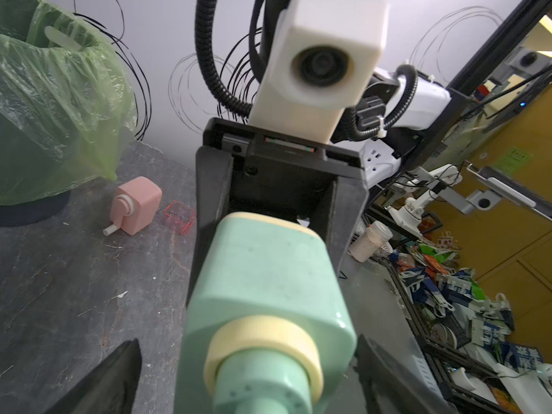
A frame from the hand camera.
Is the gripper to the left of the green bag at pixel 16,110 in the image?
No.
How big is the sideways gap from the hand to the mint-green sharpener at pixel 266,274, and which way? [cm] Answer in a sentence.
It comes to 0.7 cm to the right.
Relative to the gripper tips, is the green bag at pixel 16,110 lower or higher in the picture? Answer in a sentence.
In the picture, the green bag at pixel 16,110 appears higher than the gripper tips.
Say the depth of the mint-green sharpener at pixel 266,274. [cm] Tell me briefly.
8.4 cm.
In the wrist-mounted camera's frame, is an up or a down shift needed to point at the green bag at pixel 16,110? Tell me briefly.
Up.
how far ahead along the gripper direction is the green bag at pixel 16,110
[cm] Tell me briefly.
Something like 18.0 cm.
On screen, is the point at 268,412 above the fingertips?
No.
